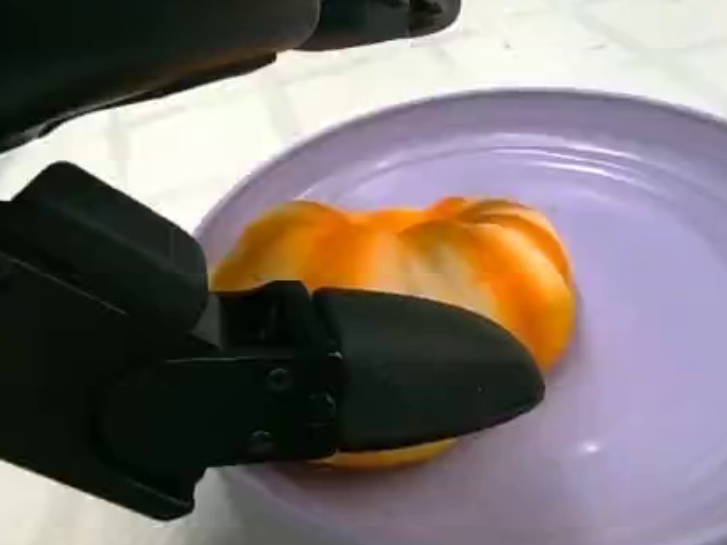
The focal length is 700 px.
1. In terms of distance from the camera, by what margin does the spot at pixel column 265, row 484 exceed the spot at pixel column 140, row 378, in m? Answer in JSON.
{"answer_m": 0.060}
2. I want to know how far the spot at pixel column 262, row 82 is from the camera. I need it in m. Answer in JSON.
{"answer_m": 0.394}
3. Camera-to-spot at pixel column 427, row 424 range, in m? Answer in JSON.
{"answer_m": 0.118}
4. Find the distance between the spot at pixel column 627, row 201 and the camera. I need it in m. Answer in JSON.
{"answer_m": 0.249}
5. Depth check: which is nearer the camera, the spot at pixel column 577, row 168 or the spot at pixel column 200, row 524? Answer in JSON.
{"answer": "spot at pixel column 200, row 524"}
